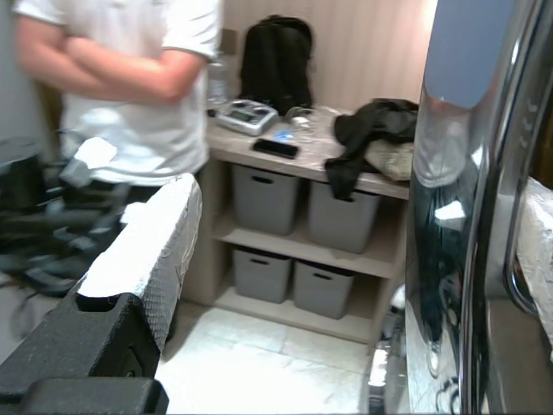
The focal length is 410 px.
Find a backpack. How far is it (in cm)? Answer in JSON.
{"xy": [275, 57], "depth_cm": 129.8}
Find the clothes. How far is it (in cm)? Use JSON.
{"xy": [378, 129], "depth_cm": 121.0}
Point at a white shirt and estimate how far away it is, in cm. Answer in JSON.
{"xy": [127, 19], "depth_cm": 93.2}
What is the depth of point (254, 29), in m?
1.271
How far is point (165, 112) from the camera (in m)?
1.034
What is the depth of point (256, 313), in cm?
176.4
